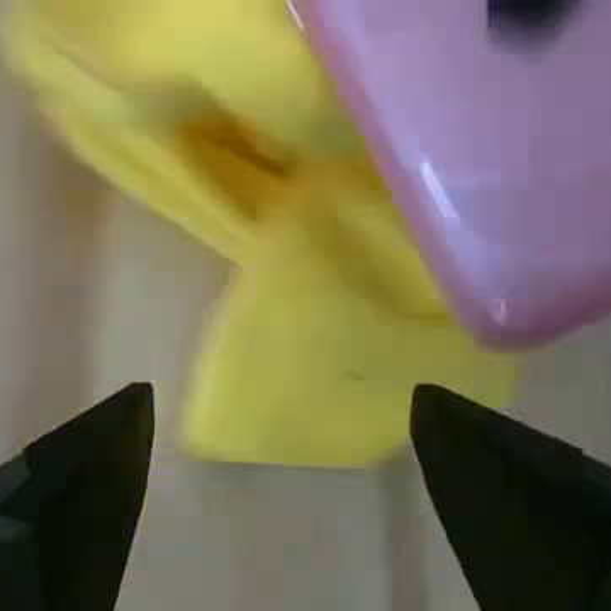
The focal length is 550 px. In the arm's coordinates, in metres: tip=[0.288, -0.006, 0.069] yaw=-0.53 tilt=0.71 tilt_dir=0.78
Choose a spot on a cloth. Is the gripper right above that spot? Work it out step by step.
Cloth: pixel (352, 340)
Where the gripper would land: (220, 443)
Offset right in the picture ≈ 0.041 m
Offset up in the picture ≈ 0.032 m
Picture right, in the arm's axes = (cos(yaw), sin(yaw)) = (cos(-0.53), sin(-0.53)) = (0.863, -0.506)
Picture up, in the arm's axes = (-sin(yaw), cos(yaw)) = (0.506, 0.863)
Move = offset right × picture right + offset up × picture up = 0.041 × (0.863, -0.506) + 0.032 × (0.506, 0.863) = (0.052, 0.007) m
Goal = tip + move = (0.288, -0.006) + (0.052, 0.007) = (0.340, 0.001) m
Length of the move = √(0.052² + 0.007²) = 0.052 m
Lined up (within 0.02 m)? 0.052 ≥ 0.02, so no
